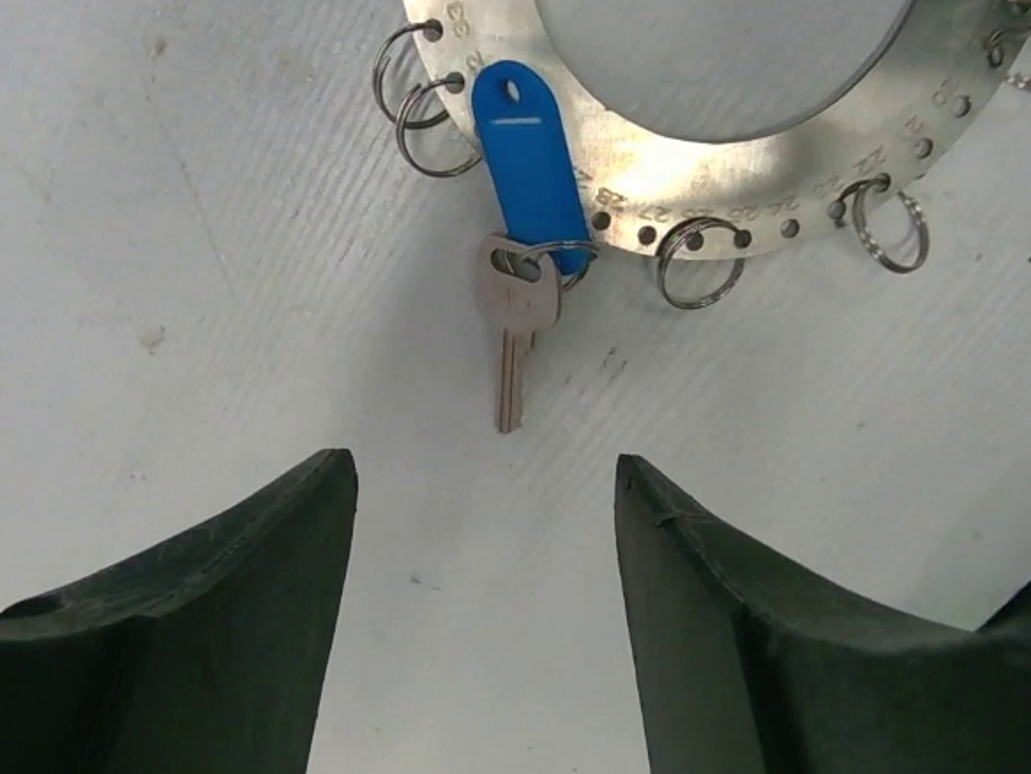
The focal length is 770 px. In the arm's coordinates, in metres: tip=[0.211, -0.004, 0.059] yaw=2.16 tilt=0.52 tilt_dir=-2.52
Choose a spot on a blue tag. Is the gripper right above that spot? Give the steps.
Blue tag: at (528, 147)
Where the gripper would land: (496, 375)
Error right in the image ≈ 0.008 m
Error up in the image ≈ 0.057 m
Image right, in the arm's axes = (cos(yaw), sin(yaw)) = (cos(2.16), sin(2.16)) = (-0.556, 0.831)
Image up, in the arm's axes = (-sin(yaw), cos(yaw)) = (-0.831, -0.556)
Move = error right × image right + error up × image up = 0.008 × (-0.556, 0.831) + 0.057 × (-0.831, -0.556) = (-0.052, -0.025) m
Target = tip + move = (0.211, -0.004) + (-0.052, -0.025) = (0.159, -0.029) m
Length of the move = √((-0.052)² + (-0.025)²) = 0.058 m
Lined up (within 0.02 m)? 0.058 ≥ 0.02, so no
